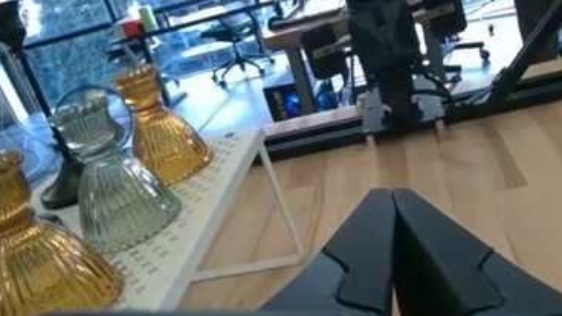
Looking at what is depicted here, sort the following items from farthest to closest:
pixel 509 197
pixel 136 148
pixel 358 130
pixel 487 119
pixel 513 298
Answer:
pixel 358 130
pixel 487 119
pixel 509 197
pixel 136 148
pixel 513 298

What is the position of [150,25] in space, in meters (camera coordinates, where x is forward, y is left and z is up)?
(4.703, 1.190, 1.234)

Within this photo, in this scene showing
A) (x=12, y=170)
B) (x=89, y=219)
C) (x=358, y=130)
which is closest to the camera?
(x=12, y=170)

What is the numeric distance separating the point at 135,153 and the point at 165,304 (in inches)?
7.51

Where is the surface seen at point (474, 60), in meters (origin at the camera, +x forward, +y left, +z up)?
(3.667, -1.509, 0.762)

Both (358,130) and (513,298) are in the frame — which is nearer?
(513,298)

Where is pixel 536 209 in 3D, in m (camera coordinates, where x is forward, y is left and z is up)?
(0.495, -0.270, -0.056)

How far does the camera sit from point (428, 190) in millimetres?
604

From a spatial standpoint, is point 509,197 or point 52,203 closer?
point 52,203

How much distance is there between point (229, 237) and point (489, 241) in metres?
0.330

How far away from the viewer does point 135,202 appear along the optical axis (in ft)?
1.159

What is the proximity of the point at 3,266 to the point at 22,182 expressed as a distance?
0.043m

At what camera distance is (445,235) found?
7.9cm

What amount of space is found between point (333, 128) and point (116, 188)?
1.804 ft

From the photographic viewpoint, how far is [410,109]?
0.754m

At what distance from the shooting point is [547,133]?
63.0 cm

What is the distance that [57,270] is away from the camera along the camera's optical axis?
27.7 centimetres

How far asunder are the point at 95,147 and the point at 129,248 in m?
0.071

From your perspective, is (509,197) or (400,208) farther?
(509,197)

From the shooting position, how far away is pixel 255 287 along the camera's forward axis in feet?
1.791

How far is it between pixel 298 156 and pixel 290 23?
1521mm

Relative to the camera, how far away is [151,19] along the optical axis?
467.6cm

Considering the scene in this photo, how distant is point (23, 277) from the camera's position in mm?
271
